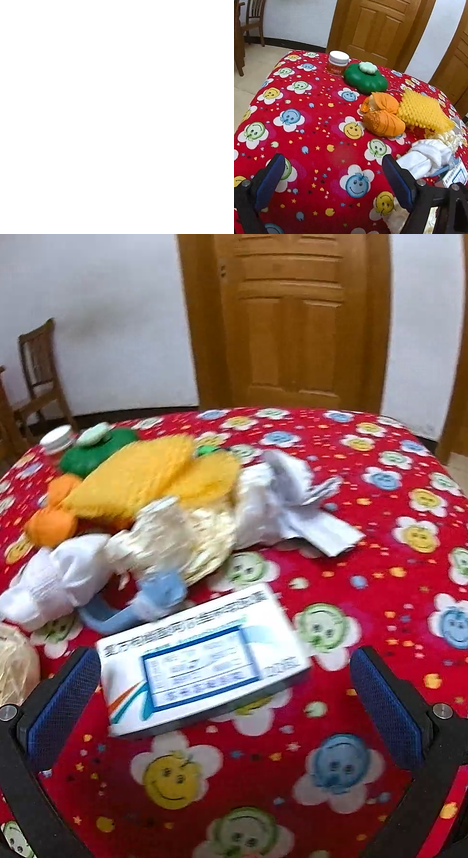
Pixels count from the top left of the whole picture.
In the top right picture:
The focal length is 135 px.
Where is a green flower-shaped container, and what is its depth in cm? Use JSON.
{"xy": [364, 79], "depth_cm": 24.0}
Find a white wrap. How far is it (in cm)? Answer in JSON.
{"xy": [423, 156], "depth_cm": 12.6}
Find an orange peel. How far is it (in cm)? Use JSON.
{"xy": [382, 115], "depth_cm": 17.1}
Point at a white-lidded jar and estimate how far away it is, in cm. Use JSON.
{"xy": [338, 62], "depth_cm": 24.5}
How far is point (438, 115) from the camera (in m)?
0.171
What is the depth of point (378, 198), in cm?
12.5
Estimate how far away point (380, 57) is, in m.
1.535
